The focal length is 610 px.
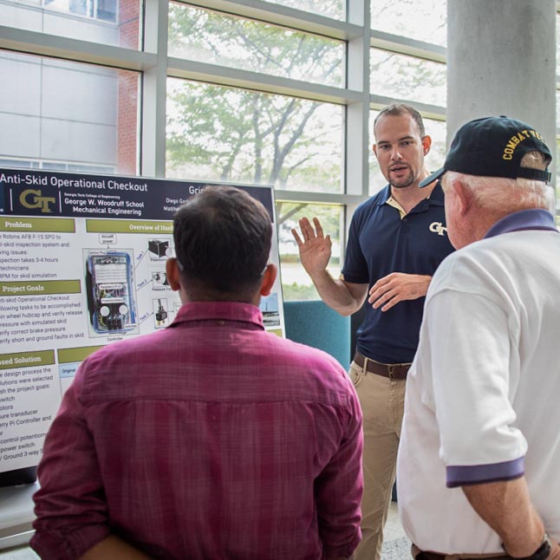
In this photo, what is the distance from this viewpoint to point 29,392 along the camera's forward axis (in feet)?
6.49

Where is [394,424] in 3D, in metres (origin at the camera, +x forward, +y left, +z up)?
(2.18, -0.41, -0.51)

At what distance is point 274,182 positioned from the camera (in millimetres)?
3998

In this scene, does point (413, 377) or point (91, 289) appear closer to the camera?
point (413, 377)

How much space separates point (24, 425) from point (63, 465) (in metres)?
1.06

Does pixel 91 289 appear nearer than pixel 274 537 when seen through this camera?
No

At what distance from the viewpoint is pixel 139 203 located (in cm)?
234

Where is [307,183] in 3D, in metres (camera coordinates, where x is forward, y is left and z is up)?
(4.12, -0.18, 0.65)

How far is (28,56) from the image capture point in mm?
3088

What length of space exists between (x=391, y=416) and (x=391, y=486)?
0.26 meters

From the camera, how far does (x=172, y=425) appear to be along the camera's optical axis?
1003mm

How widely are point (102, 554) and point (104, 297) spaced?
1.24 m

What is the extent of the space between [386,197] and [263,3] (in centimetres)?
192

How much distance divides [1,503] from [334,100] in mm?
3216

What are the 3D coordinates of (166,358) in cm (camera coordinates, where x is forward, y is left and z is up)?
(102, 19, -13)

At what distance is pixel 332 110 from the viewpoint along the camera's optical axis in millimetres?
4223

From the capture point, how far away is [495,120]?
122 cm

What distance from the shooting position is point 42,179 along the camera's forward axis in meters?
2.14

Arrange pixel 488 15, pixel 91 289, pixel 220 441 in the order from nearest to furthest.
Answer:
pixel 220 441, pixel 91 289, pixel 488 15

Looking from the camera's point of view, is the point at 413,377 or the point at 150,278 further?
the point at 150,278

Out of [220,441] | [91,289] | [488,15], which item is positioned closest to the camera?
[220,441]

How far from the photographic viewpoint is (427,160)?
467 cm

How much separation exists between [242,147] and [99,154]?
2.96 feet
